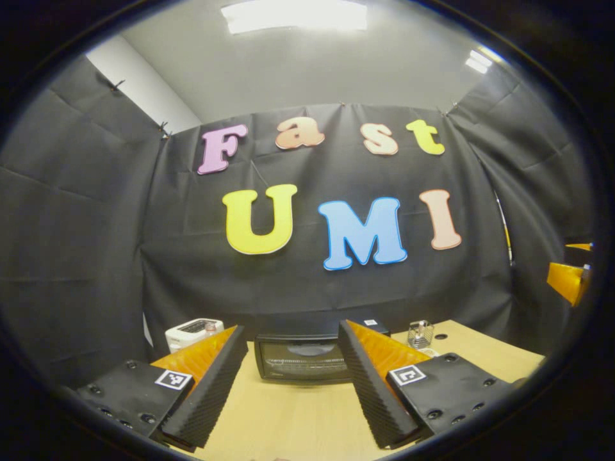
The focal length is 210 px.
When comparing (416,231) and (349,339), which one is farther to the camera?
(416,231)

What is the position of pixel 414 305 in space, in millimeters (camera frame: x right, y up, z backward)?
(492, -377, -780)

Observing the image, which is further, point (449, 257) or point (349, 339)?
point (449, 257)

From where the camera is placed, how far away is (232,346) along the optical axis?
0.351ft

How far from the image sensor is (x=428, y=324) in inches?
24.07

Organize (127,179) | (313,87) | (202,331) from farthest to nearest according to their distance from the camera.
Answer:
(313,87)
(127,179)
(202,331)

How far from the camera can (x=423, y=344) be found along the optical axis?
0.564 meters

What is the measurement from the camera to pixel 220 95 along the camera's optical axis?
1914 millimetres

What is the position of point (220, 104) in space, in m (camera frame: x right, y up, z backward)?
(-1.100, 1.927, -2.061)

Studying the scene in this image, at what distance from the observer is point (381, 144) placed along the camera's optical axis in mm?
1011

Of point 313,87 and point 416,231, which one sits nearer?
point 416,231

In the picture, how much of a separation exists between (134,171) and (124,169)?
0.072 m

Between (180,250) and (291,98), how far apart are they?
2414 mm

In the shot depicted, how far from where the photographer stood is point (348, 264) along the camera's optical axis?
0.853 m

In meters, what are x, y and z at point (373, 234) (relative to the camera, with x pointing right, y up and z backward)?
(0.296, -0.020, -0.880)

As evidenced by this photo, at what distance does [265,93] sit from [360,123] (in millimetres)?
1735

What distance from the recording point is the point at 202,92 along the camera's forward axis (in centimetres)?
178.2

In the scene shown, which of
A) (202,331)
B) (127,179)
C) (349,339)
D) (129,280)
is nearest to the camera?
(349,339)

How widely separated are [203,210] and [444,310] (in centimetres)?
131.8

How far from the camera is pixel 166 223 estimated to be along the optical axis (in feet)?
2.905

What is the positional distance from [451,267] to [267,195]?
3.219 ft

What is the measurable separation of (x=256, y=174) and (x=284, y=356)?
0.922 metres

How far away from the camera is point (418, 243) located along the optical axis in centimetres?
85.4
